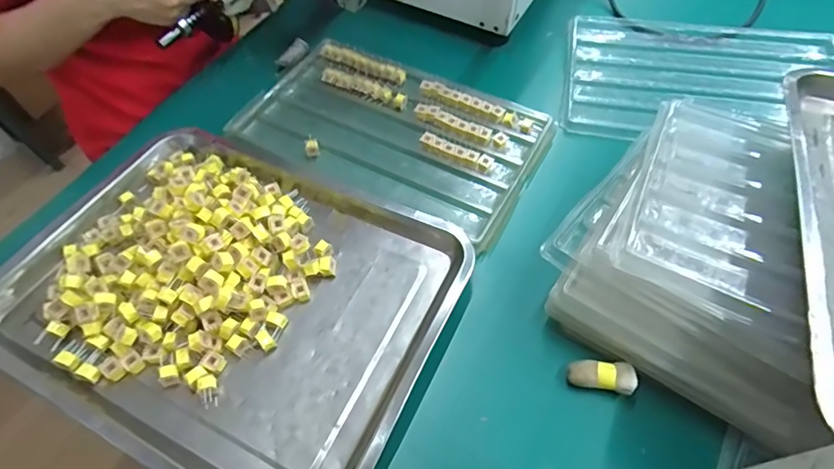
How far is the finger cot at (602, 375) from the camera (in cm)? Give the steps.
Edges: (567, 369), (638, 381)
True span ≈ 5.7 cm
Span in pixels = sqrt((638 - 567)^2 + (381 - 369)^2) = 72 px
Focal length ≈ 480 px
Depth = focal length * true span / span in pixels = 480 * 5.7 / 72 = 38.0 cm
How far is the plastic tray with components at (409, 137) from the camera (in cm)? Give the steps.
Edges: (249, 102), (508, 221)
True span ≈ 33.0 cm
Span in pixels = sqrt((508 - 249)^2 + (221 - 102)^2) = 285 px
Depth = focal length * true span / span in pixels = 480 * 33.0 / 285 = 55.6 cm
